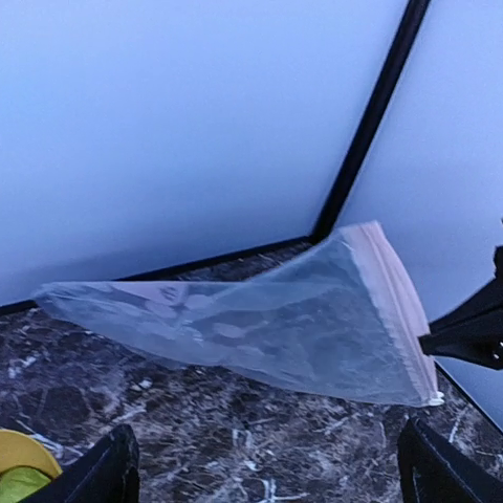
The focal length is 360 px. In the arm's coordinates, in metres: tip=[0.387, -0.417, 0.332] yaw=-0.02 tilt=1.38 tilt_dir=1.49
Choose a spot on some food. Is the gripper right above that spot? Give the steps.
Food: at (22, 481)
Where the gripper would land: below the image
Offset right in the image ≈ -0.150 m
Offset up in the image ≈ 0.021 m
Image right, in the arm's axes = (cos(yaw), sin(yaw)) = (cos(-0.02), sin(-0.02)) = (1.000, -0.020)
Image up, in the arm's axes = (-sin(yaw), cos(yaw)) = (0.020, 1.000)
Move = offset right × image right + offset up × image up = -0.150 × (1.000, -0.020) + 0.021 × (0.020, 1.000) = (-0.150, 0.024) m
New position = tip + move = (0.387, -0.417) + (-0.150, 0.024) = (0.237, -0.393) m
Length of the move = √((-0.150)² + 0.024²) = 0.152 m
Lined up (within 0.02 m)? 0.152 ≥ 0.02, so no
